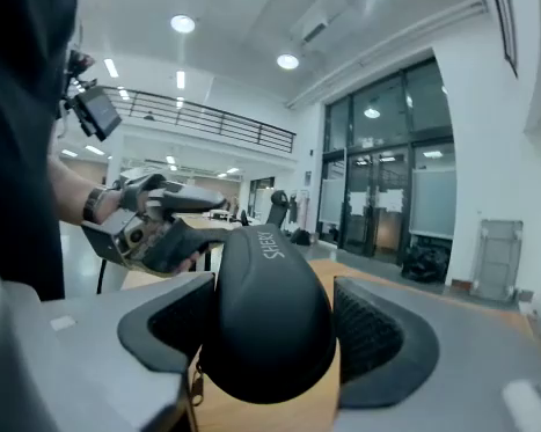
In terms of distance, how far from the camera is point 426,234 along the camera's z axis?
2480 millimetres

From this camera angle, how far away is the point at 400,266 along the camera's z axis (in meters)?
2.913

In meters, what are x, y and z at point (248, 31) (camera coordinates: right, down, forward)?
(-0.599, -4.591, 2.976)

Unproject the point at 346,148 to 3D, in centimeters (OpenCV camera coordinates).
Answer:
(194.0, -166.5, 397.6)

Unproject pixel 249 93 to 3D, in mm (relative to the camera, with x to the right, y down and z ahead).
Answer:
(-702, -3941, 4807)

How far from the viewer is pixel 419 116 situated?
2438 mm

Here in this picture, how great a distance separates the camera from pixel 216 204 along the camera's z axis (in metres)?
0.192

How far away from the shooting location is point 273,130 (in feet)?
16.700

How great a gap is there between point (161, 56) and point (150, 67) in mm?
624

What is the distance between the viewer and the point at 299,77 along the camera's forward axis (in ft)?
14.348

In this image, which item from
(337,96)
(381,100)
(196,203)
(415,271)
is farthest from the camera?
(337,96)

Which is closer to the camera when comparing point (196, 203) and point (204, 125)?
point (196, 203)

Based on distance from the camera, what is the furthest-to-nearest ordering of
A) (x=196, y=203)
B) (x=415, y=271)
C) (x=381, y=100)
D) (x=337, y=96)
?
(x=337, y=96) > (x=381, y=100) > (x=415, y=271) > (x=196, y=203)

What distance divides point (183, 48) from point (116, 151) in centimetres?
339.4

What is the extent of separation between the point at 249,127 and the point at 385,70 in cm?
394.4

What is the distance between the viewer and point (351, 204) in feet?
13.020

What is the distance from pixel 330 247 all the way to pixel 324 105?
4150mm

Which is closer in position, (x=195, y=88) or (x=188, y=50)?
(x=188, y=50)

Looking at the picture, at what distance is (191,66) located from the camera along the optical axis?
3878 mm

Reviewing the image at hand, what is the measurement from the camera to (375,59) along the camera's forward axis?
266.1 cm

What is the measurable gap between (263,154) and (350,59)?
136.26 inches

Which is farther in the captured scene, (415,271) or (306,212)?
(306,212)

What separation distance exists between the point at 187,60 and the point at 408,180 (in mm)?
6577
